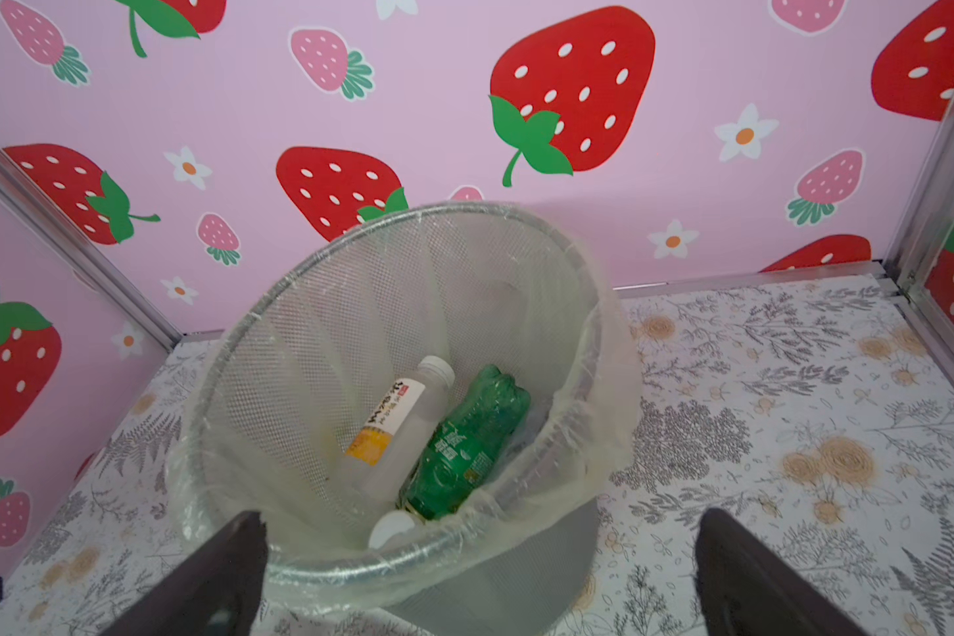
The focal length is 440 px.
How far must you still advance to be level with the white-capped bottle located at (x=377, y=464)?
20.6 cm
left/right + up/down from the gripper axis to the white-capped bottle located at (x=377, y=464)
left by 8.9 cm; down by 19.9 cm
